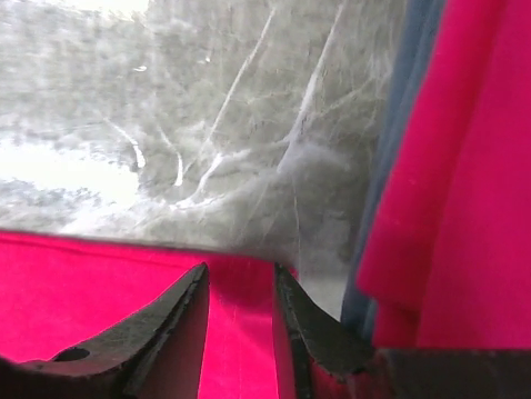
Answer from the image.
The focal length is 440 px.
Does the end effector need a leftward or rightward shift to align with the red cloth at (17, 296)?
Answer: The answer is left.
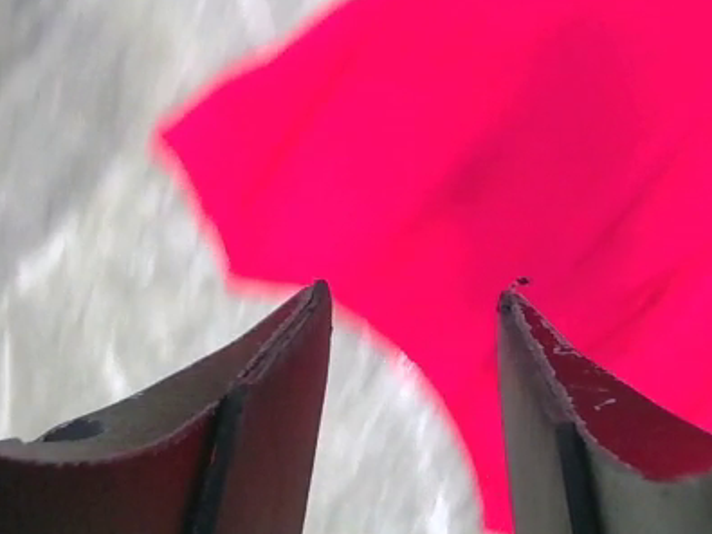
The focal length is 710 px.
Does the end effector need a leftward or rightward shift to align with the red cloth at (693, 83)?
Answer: The answer is right.
